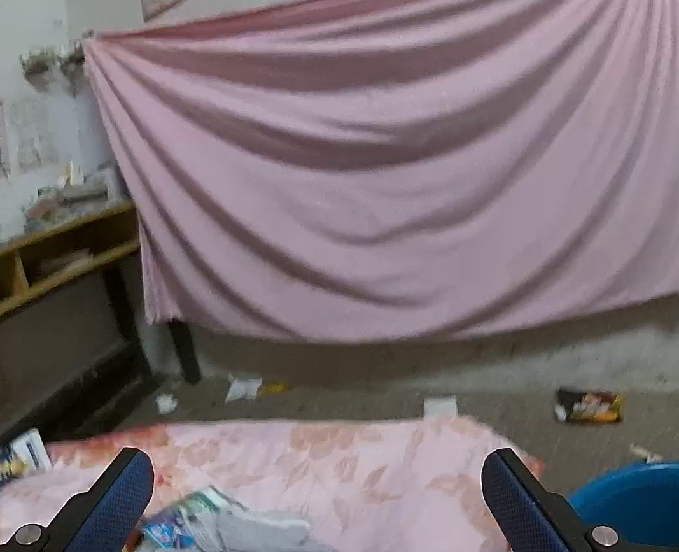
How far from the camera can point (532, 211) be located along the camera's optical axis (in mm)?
843

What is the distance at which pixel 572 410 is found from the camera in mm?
911

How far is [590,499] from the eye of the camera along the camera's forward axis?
9.05 inches

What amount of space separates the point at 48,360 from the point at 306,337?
0.91m

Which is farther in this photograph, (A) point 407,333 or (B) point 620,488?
(A) point 407,333

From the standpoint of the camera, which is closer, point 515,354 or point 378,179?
point 378,179

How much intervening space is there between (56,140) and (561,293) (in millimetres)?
1673

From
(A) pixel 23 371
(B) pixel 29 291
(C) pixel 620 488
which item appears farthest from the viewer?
(A) pixel 23 371

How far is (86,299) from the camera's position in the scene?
1.24 metres

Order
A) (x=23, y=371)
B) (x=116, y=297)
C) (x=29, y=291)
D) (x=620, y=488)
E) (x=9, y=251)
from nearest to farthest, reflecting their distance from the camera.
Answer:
(x=620, y=488) < (x=9, y=251) < (x=29, y=291) < (x=23, y=371) < (x=116, y=297)

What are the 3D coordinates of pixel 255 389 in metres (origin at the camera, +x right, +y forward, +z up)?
(-0.280, 1.244, -0.376)

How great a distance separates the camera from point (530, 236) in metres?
0.85

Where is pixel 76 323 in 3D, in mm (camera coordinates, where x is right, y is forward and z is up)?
(-948, 1180, -140)

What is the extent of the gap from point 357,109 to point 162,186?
58.4 centimetres

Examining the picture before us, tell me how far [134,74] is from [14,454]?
113.2cm

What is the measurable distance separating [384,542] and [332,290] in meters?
0.83

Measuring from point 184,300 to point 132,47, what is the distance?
858mm

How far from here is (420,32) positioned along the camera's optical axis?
794 millimetres

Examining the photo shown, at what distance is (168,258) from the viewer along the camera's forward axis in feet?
3.58

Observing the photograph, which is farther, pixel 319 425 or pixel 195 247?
pixel 195 247

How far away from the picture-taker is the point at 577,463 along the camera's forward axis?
740 millimetres

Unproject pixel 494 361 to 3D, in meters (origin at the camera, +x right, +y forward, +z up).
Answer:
(0.449, 1.048, -0.232)

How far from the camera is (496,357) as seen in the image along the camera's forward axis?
1044 mm
